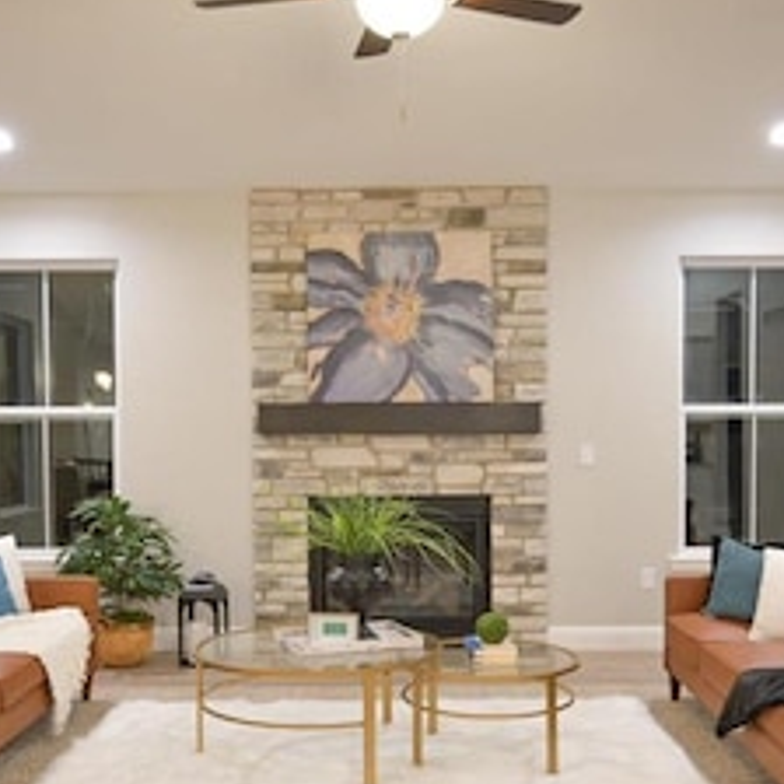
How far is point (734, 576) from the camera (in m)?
4.646
